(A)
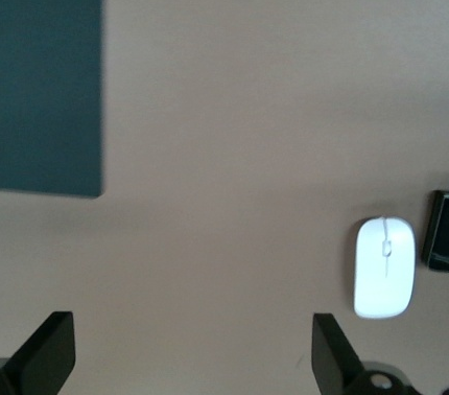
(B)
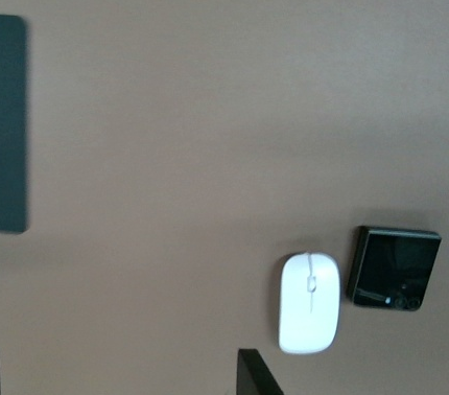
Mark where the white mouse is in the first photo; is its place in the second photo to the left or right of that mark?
left
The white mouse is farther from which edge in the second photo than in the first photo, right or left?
right
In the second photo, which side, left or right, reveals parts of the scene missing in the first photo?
right
